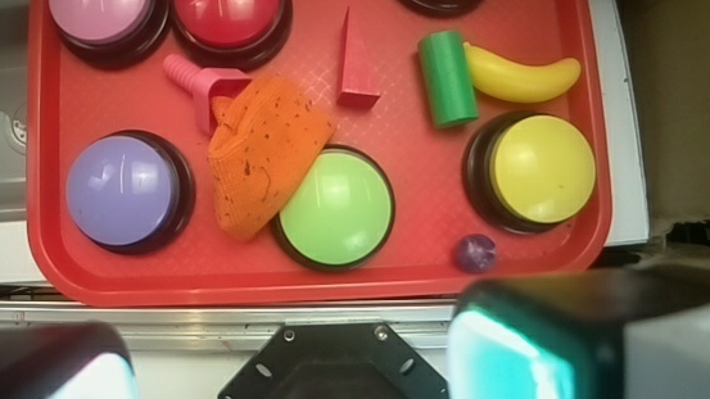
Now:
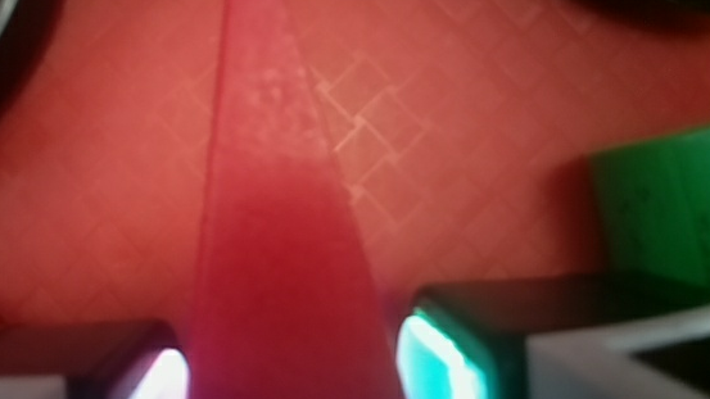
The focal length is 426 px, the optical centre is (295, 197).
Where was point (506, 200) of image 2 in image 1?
[402, 62]
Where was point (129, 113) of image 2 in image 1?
[312, 48]
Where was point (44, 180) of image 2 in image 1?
[293, 64]
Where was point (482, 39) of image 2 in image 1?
[394, 25]
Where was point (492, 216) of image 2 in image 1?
[398, 66]
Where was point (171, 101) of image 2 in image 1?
[321, 45]
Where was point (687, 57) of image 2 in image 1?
[453, 23]
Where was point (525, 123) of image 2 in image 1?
[405, 44]
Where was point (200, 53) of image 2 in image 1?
[327, 33]
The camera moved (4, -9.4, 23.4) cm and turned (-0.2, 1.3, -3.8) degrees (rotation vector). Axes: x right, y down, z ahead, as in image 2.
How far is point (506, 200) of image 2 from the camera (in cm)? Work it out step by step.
Match in image 1: (402, 62)
Lens distortion: small
With the camera's turn undone = (402, 62) rotated by (0.2, -1.3, 3.8) degrees = (401, 68)
Disparity in y = 68 - 200 = -132 px
Pixels from centre = 68 - 197 = -129 px
Depth = (focal length × move down - pixels from centre × move ahead) / disparity = (426 × (-9.4) - (-129) × 23.4) / (-132) = (-4004.4 - (-3018.6)) / (-132) = -985.8 / (-132) = 7.5 cm
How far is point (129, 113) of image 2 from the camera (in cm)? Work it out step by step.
Match in image 1: (312, 48)
Lens distortion: small
With the camera's turn undone = (312, 48) rotated by (0.2, -1.3, 3.8) degrees = (312, 48)
Disparity in x = 312 - 129 = 183 px
Pixels from centre = 312 - 295 = 17 px
Depth = (focal length × move right - pixels from centre × move ahead) / disparity = (426 × 4 - 17 × 23.4) / 183 = (1704 - 397.8) / 183 = 1306.2 / 183 = 7.1 cm
